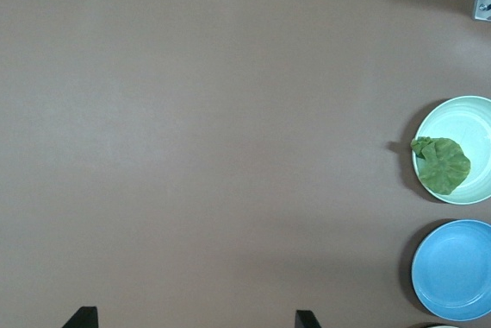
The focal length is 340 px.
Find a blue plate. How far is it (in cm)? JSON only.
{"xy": [451, 262], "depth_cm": 64.4}
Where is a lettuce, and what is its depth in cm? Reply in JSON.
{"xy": [445, 169], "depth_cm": 62.0}
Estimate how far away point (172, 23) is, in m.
0.600
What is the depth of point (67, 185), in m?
0.621
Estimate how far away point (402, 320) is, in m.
0.660
